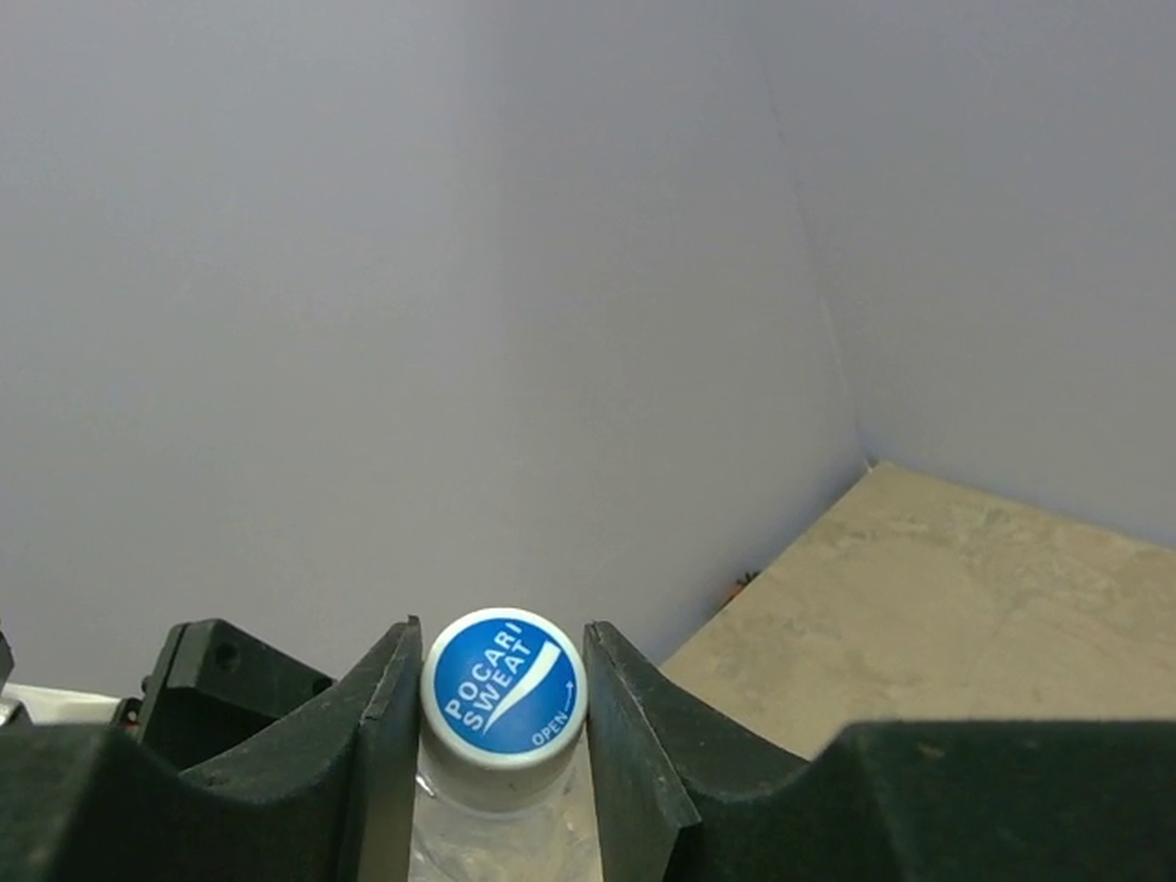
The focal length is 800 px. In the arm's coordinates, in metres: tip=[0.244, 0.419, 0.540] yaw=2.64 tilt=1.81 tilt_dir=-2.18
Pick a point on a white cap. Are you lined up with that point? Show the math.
White cap: at (500, 666)
Spot straight below the gripper: (504, 646)
Error right in the image: about 0.002 m
Error up in the image: about -0.012 m
Image right, in the arm's axes = (cos(yaw), sin(yaw)) = (cos(2.64), sin(2.64)) = (-0.877, 0.481)
Image up, in the arm's axes = (-sin(yaw), cos(yaw)) = (-0.481, -0.877)
Move = error right * image right + error up * image up = 0.002 * (-0.877, 0.481) + (-0.012) * (-0.481, -0.877) = (0.004, 0.011) m
Target = tip + move = (0.244, 0.419) + (0.004, 0.011) = (0.248, 0.430) m
Distance to move = sqrt(0.004^2 + 0.011^2) = 0.012 m
Lined up (within 0.02 m)? 0.012 < 0.02, so yes
